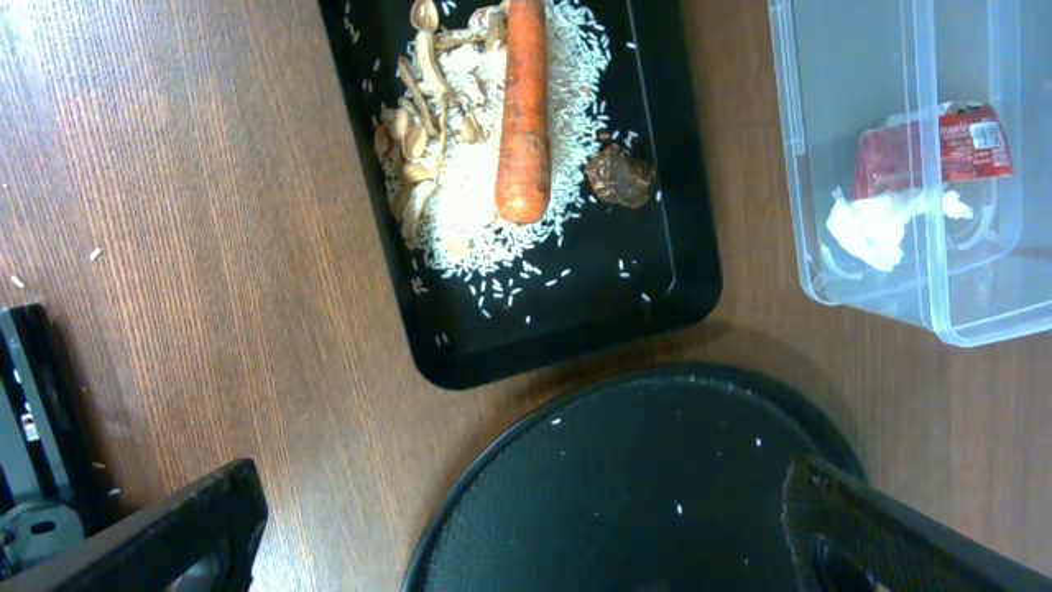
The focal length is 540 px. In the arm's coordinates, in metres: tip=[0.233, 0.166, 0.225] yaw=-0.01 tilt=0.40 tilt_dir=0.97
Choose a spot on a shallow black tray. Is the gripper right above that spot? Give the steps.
Shallow black tray: pixel (589, 313)
Spot straight below the gripper: (438, 303)
Error right in the picture ≈ 0.095 m
Error up in the picture ≈ -0.008 m
Picture right, in the arm's axes = (cos(yaw), sin(yaw)) = (cos(-0.01), sin(-0.01)) = (1.000, -0.010)
Picture up, in the arm's axes = (-sin(yaw), cos(yaw)) = (0.010, 1.000)
Move = error right * picture right + error up * picture up = 0.095 * (1.000, -0.010) + (-0.008) * (0.010, 1.000) = (0.095, -0.009) m
New position = tip + move = (0.233, 0.166) + (0.095, -0.009) = (0.328, 0.157) m
Distance to move = sqrt(0.095^2 + (-0.009)^2) = 0.095 m
Lined up (within 0.02 m)? 0.095 >= 0.02, so no
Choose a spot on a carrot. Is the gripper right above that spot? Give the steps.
Carrot: pixel (523, 171)
Spot straight below the gripper: (438, 303)
Error right in the picture ≈ 0.042 m
Error up in the picture ≈ 0.074 m
Picture right, in the arm's axes = (cos(yaw), sin(yaw)) = (cos(-0.01), sin(-0.01)) = (1.000, -0.010)
Picture up, in the arm's axes = (-sin(yaw), cos(yaw)) = (0.010, 1.000)
Move = error right * picture right + error up * picture up = 0.042 * (1.000, -0.010) + 0.074 * (0.010, 1.000) = (0.043, 0.074) m
New position = tip + move = (0.233, 0.166) + (0.043, 0.074) = (0.276, 0.240) m
Distance to move = sqrt(0.043^2 + 0.074^2) = 0.086 m
Lined up (within 0.02 m)? 0.086 >= 0.02, so no
